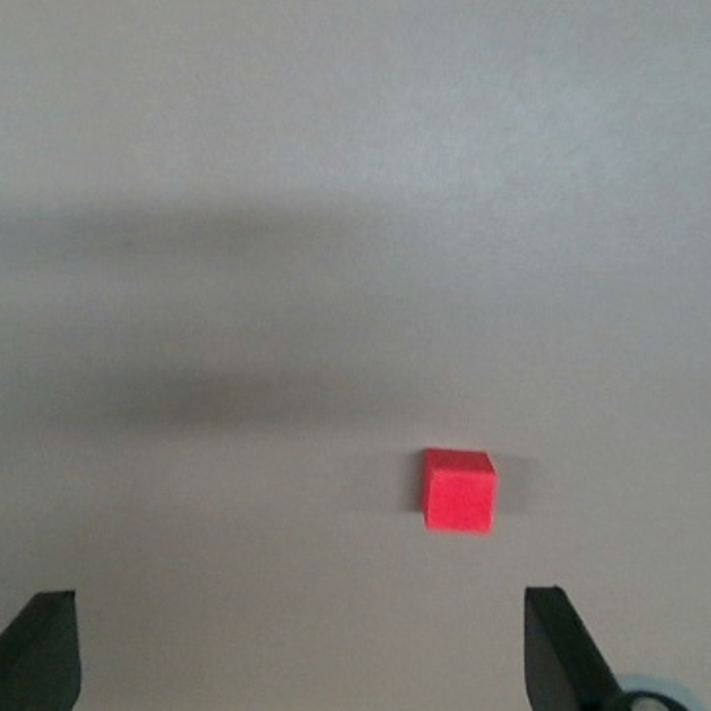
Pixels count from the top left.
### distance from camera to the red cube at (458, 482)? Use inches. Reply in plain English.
Approximately 16.0 inches.

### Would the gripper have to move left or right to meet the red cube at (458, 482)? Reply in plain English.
For the red cube at (458, 482), it's right.

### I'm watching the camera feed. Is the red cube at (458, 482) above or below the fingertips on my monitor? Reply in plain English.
In the frame, the red cube at (458, 482) is above the fingertips.

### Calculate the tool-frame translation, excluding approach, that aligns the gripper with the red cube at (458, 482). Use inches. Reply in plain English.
The gripper should go 2.7 inches right and 2.1 inches down.

